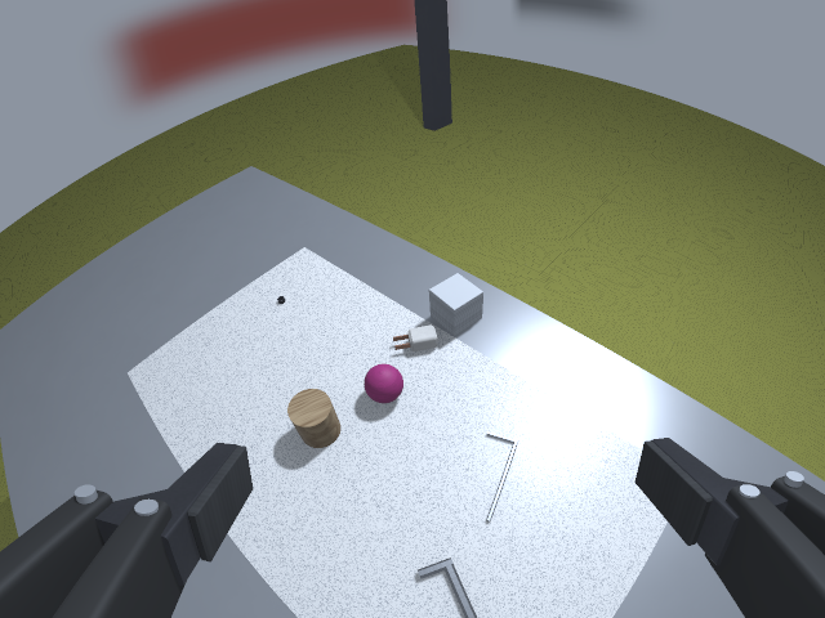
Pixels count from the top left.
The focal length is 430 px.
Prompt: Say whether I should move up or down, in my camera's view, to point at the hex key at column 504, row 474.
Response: Down.

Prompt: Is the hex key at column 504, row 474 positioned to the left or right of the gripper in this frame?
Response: Right.

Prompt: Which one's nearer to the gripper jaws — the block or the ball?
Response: The ball.

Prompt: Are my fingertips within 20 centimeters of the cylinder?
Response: No.

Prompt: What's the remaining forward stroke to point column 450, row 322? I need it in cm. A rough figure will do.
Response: 38 centimeters.

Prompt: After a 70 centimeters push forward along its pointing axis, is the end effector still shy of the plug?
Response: No.

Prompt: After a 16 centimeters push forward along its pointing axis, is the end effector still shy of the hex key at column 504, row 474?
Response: Yes.

